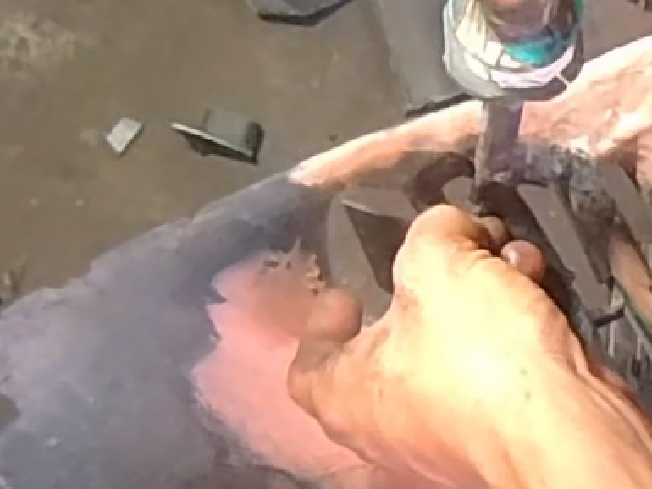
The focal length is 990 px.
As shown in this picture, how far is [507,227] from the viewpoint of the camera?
34.6cm

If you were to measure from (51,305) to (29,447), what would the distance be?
7.4cm

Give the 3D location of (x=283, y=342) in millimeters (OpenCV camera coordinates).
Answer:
(-16, 39, 390)

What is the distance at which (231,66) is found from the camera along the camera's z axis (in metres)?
0.557

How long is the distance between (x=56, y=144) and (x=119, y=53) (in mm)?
60

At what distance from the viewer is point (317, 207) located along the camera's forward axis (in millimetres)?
354

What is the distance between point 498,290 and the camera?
26.8 cm

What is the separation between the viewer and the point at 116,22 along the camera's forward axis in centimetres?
57.3

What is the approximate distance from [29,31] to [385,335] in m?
0.373

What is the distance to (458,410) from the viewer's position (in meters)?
0.254

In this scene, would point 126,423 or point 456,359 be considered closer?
point 456,359

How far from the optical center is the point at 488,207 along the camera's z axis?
1.146 ft

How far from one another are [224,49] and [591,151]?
0.288 meters

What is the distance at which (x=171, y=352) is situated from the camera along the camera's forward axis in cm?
39.7

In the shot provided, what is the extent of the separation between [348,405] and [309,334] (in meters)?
0.068

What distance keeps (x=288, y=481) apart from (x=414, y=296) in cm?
17.7

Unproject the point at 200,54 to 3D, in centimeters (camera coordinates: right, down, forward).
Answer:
(-6.5, -10.1, 56.2)

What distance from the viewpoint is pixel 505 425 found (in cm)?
24.4

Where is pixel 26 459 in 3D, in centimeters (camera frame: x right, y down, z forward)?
(-12.0, 8.8, 42.0)
